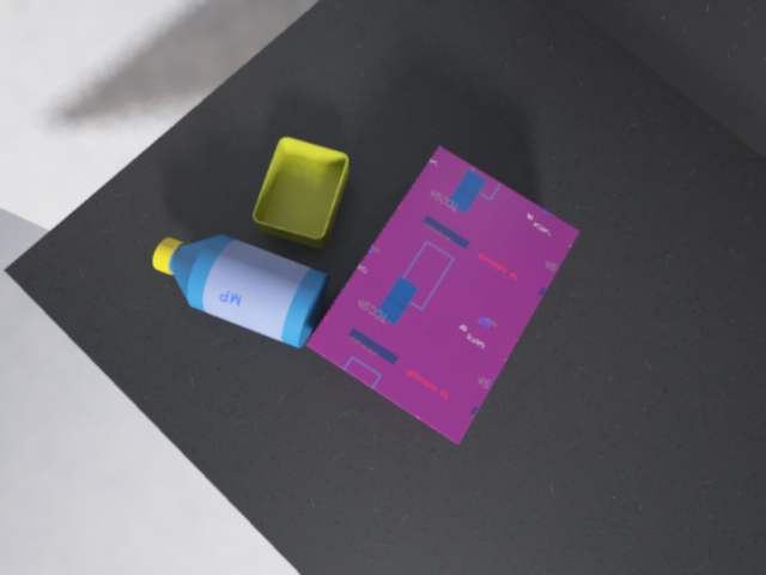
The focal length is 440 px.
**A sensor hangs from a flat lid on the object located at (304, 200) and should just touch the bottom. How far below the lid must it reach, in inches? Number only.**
1

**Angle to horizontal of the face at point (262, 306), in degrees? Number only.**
24

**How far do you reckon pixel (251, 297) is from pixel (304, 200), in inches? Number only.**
5

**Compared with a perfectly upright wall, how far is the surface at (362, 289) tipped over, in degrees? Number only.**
90

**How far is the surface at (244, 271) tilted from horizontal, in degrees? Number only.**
12

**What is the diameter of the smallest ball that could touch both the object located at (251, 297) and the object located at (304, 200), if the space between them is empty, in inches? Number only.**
1

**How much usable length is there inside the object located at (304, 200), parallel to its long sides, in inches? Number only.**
3

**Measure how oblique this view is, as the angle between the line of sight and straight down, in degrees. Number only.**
11

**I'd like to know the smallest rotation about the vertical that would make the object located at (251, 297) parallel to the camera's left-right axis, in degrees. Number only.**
21

